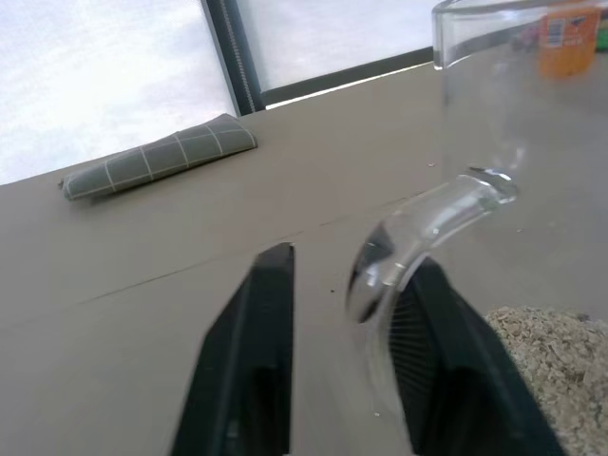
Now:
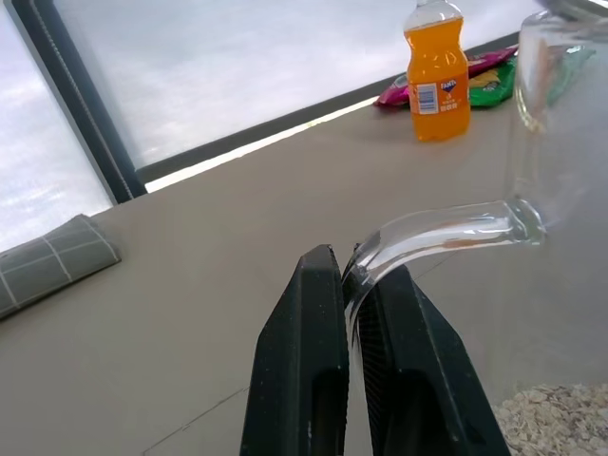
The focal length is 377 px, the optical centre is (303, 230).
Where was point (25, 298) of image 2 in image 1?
[193, 160]
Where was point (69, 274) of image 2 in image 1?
[222, 149]
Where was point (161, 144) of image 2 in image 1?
[285, 71]
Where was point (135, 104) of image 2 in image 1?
[269, 31]
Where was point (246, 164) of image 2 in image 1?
[362, 90]
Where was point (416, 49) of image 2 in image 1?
out of view
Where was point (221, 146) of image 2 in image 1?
[338, 79]
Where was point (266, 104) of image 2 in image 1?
[385, 42]
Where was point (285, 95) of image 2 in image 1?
[405, 34]
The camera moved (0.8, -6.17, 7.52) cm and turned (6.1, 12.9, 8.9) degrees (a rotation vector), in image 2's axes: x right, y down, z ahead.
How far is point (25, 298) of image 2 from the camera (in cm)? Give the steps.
Match in image 1: (193, 160)
Lens distortion: small
With the camera's turn undone = (193, 160) rotated by (-6.1, -12.9, -8.9) degrees = (87, 222)
Disparity in y = 222 - 298 = -76 px
Pixels from centre = 222 - 230 = -8 px
Depth = (focal length * move down - pixels from centre * move ahead) / disparity = (377 * (-6.17) - (-8) * 7.52) / (-76) = (-2326.09 - (-60.16)) / (-76) = -2265.93 / (-76) = 29.8 cm
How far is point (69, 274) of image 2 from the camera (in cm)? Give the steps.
Match in image 1: (222, 149)
Lens distortion: small
With the camera's turn undone = (222, 149) rotated by (-6.1, -12.9, -8.9) degrees = (120, 207)
Disparity in y = 207 - 274 = -67 px
Pixels from centre = 207 - 230 = -23 px
Depth = (focal length * move down - pixels from centre * move ahead) / disparity = (377 * (-6.17) - (-23) * 7.52) / (-67) = (-2326.09 - (-172.96)) / (-67) = -2153.13 / (-67) = 32.1 cm
